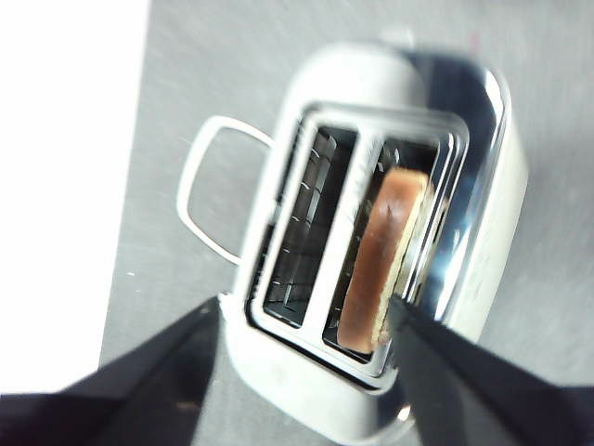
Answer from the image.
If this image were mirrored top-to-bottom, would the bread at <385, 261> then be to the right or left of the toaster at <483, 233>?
left
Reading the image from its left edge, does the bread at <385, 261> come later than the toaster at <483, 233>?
no
